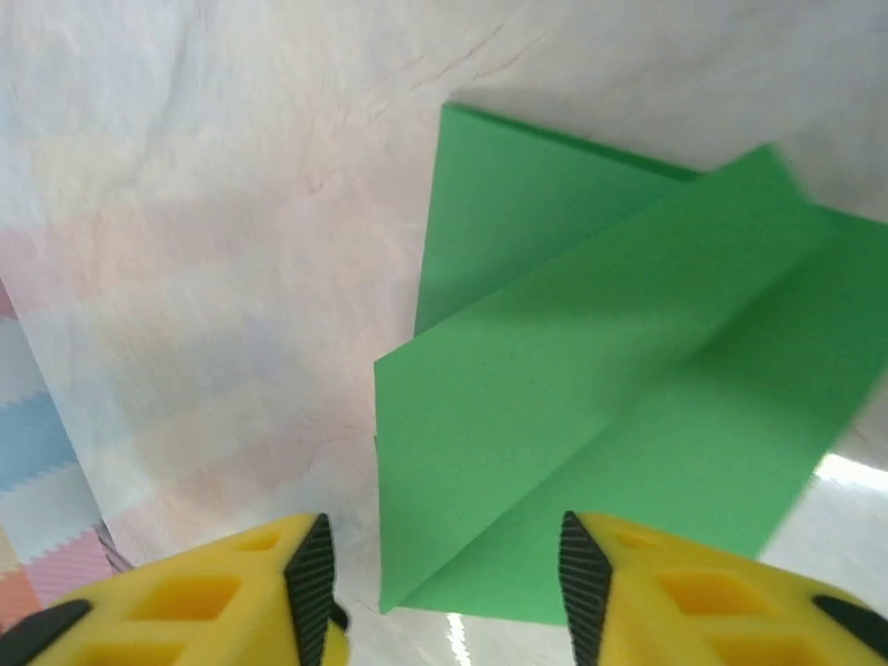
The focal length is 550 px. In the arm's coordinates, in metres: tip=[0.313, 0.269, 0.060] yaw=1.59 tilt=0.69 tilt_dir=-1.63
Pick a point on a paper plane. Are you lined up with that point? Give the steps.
Paper plane: at (625, 403)
Where the gripper would land if it went straight down: (565, 432)
Offset right in the image ~ 0.012 m
Offset up in the image ~ 0.012 m
Image right, in the arm's axes = (cos(yaw), sin(yaw)) = (cos(1.59), sin(1.59)) = (-0.019, 1.000)
Image up, in the arm's axes = (-sin(yaw), cos(yaw)) = (-1.000, -0.019)
Move = offset right * image right + offset up * image up = 0.012 * (-0.019, 1.000) + 0.012 * (-1.000, -0.019) = (-0.012, 0.012) m
New position = tip + move = (0.313, 0.269) + (-0.012, 0.012) = (0.301, 0.281) m
Length of the move = sqrt((-0.012)**2 + 0.012**2) = 0.017 m
Lined up (within 0.02 m)? 0.017 < 0.02, so yes
